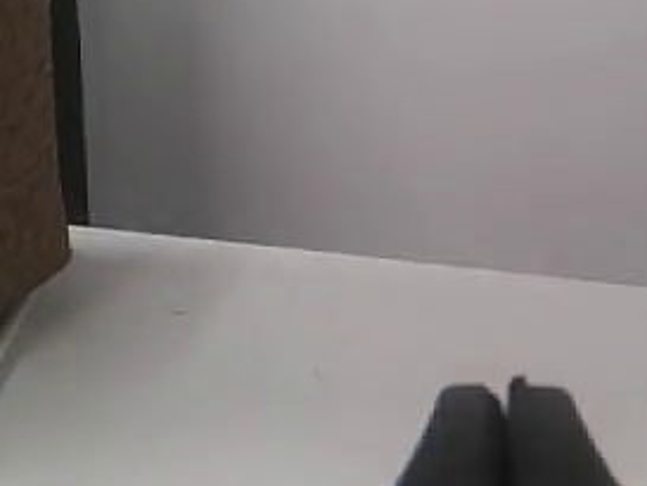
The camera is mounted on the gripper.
> Okay, pixel 209,342 versus pixel 366,174: which one's closer to the camera?
Options: pixel 366,174 | pixel 209,342
pixel 209,342
